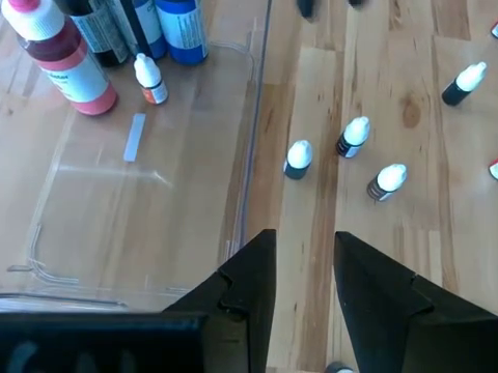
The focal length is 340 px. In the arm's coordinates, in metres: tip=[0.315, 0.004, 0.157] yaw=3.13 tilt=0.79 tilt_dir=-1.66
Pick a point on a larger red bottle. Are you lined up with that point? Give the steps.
Larger red bottle: pixel (51, 37)
Where the gripper would land, going straight down: (278, 303)
Error right in the image ~ -0.150 m
Error up in the image ~ 0.144 m
Image right, in the arm's axes = (cos(yaw), sin(yaw)) = (cos(3.13), sin(3.13)) = (-1.000, 0.012)
Image up, in the arm's axes = (-sin(yaw), cos(yaw)) = (-0.012, -1.000)
Move = error right * image right + error up * image up = -0.150 * (-1.000, 0.012) + 0.144 * (-0.012, -1.000) = (0.148, -0.146) m
New position = tip + move = (0.315, 0.004) + (0.148, -0.146) = (0.463, -0.142) m
Distance to move = sqrt(0.148**2 + (-0.146)**2) = 0.208 m
Lined up (within 0.02 m)? 0.208 >= 0.02, so no
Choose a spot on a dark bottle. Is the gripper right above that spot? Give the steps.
Dark bottle: pixel (115, 57)
Where the gripper would land, going straight down: (278, 303)
Error right in the image ~ -0.145 m
Error up in the image ~ 0.198 m
Image right, in the arm's axes = (cos(yaw), sin(yaw)) = (cos(3.13), sin(3.13)) = (-1.000, 0.012)
Image up, in the arm's axes = (-sin(yaw), cos(yaw)) = (-0.012, -1.000)
Move = error right * image right + error up * image up = -0.145 * (-1.000, 0.012) + 0.198 * (-0.012, -1.000) = (0.143, -0.200) m
New position = tip + move = (0.315, 0.004) + (0.143, -0.200) = (0.458, -0.196) m
Distance to move = sqrt(0.143**2 + (-0.200)**2) = 0.246 m
Lined up (within 0.02 m)? 0.246 >= 0.02, so no
